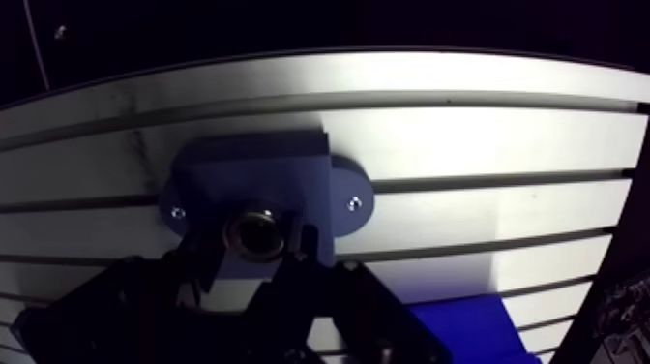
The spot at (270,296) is 4.1 in above the table.
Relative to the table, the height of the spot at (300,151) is 1.0 in.
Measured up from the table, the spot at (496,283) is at 0.0 in.
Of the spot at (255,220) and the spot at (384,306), the spot at (384,306) is higher.
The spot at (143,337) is 4.9 in above the table.
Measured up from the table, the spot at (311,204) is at 1.1 in.
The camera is 7.0 in above the table.
